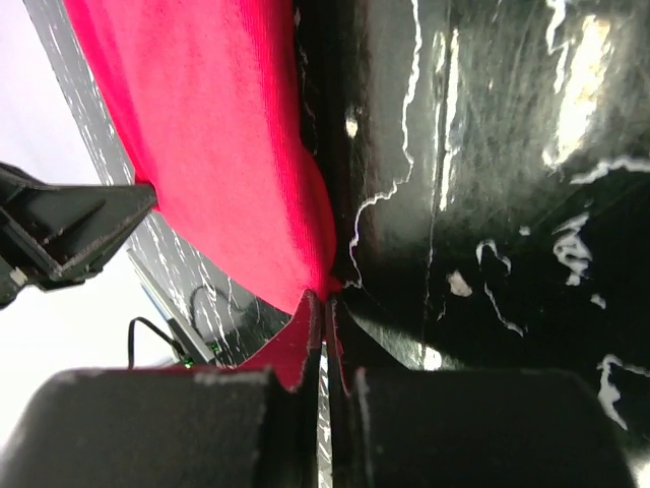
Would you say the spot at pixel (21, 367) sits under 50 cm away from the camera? no
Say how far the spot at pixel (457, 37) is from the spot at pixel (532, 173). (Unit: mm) 29 mm
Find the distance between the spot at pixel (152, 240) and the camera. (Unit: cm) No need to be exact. 43 cm
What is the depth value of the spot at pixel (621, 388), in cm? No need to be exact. 8 cm
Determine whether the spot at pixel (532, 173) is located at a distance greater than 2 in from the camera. yes
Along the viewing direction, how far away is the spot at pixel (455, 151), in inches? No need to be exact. 3 in
